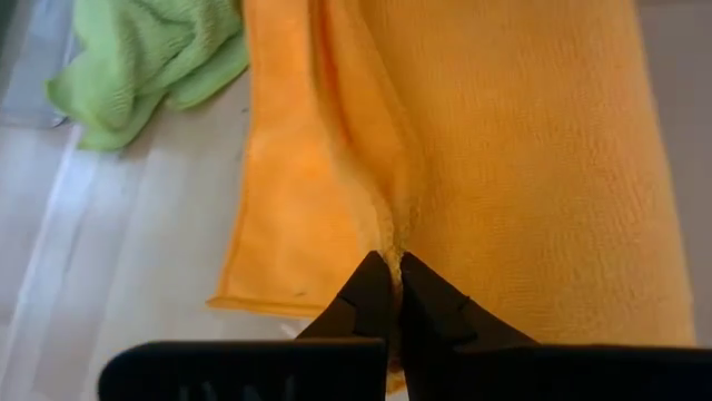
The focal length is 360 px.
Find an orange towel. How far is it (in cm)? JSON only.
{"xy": [456, 140], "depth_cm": 14.2}
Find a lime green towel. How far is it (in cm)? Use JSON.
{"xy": [164, 45], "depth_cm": 20.4}
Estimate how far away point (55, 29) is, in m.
0.306
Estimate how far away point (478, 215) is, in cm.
13.3
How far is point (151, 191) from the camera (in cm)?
22.6
